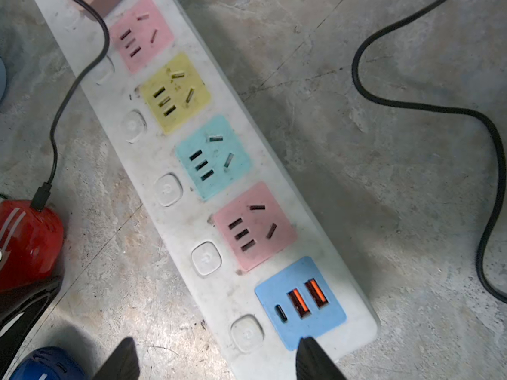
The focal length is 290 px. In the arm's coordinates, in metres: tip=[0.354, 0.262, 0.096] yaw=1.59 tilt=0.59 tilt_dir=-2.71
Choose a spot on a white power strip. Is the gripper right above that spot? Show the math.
White power strip: pixel (203, 167)
Going straight down, the gripper lands at: (242, 300)
Offset right in the image ≈ -0.023 m
Offset up in the image ≈ 0.067 m
Image right, in the arm's axes = (cos(yaw), sin(yaw)) = (cos(1.59), sin(1.59)) = (-0.019, 1.000)
Image up, in the arm's axes = (-sin(yaw), cos(yaw)) = (-1.000, -0.019)
Move = offset right · image right + offset up · image up = -0.023 · (-0.019, 1.000) + 0.067 · (-1.000, -0.019) = (-0.067, -0.024) m
Target = tip + move = (0.354, 0.262) + (-0.067, -0.024) = (0.287, 0.238) m
Length of the move = √((-0.067)² + (-0.024)²) = 0.071 m
Lined up (within 0.02 m)? 0.071 ≥ 0.02, so no
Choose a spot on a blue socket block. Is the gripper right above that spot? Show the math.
Blue socket block: pixel (297, 299)
Going straight down, the gripper lands at: (242, 300)
Offset right in the image ≈ 0.028 m
Offset up in the image ≈ 0.002 m
Image right, in the arm's axes = (cos(yaw), sin(yaw)) = (cos(1.59), sin(1.59)) = (-0.019, 1.000)
Image up, in the arm's axes = (-sin(yaw), cos(yaw)) = (-1.000, -0.019)
Move = offset right · image right + offset up · image up = 0.028 · (-0.019, 1.000) + 0.002 · (-1.000, -0.019) = (-0.003, 0.028) m
Target = tip + move = (0.354, 0.262) + (-0.003, 0.028) = (0.351, 0.290) m
Length of the move = √((-0.003)² + 0.028²) = 0.028 m
Lined up (within 0.02 m)? 0.028 ≥ 0.02, so no
